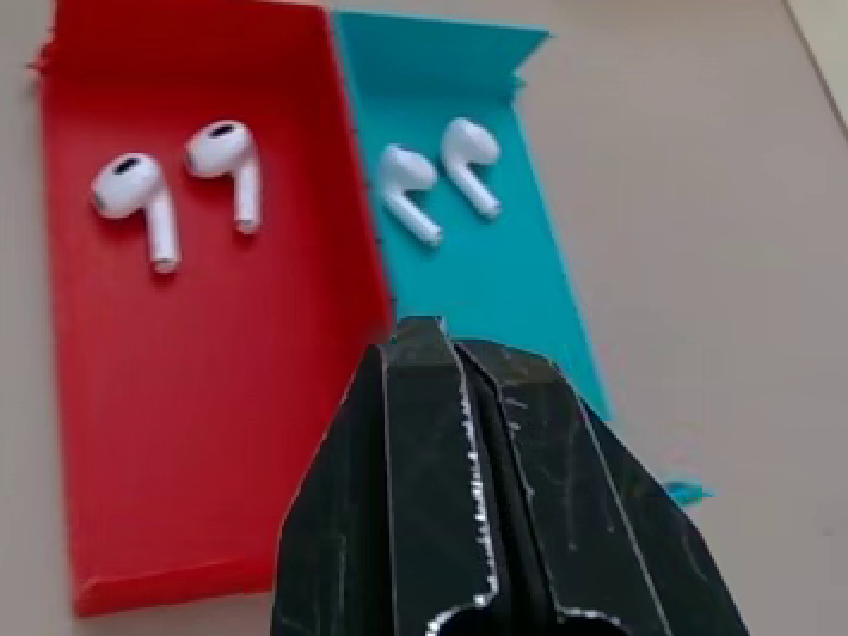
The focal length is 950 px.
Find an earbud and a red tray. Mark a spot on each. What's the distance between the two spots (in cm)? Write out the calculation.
Earbud: pixel (127, 187), depth ≈ 23.5 cm
Red tray: pixel (201, 378), depth ≈ 22.9 cm
Difference in the image plane ≈ 5.1 cm
Depth difference = 23.5 - 22.9 = 0.6 cm
Total distance = √(difference in the image plane² + depth difference²) = √(5.1² + 0.6²) = 5.1 cm
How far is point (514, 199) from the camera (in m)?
0.294
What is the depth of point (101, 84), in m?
0.258
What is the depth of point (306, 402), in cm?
23.6
